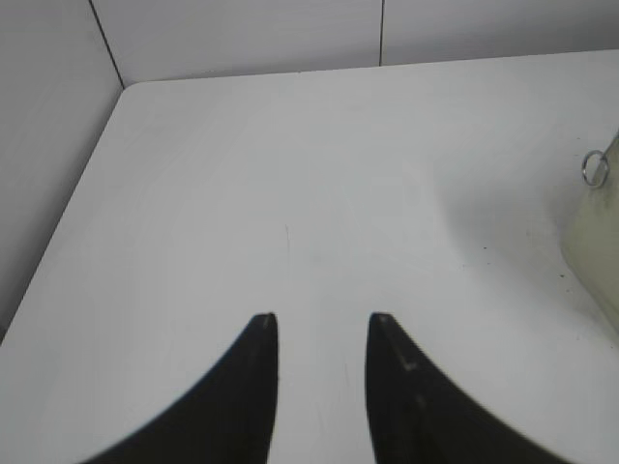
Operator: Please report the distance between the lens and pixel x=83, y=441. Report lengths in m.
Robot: About 0.353 m
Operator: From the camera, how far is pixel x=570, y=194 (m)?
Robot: About 0.493 m
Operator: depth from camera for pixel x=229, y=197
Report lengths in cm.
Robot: About 52.1 cm
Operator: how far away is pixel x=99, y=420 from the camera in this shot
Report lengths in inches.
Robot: About 14.3 in
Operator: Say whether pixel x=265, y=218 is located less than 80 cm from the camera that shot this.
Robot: Yes
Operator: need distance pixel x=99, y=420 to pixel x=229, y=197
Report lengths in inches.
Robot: About 9.7 in
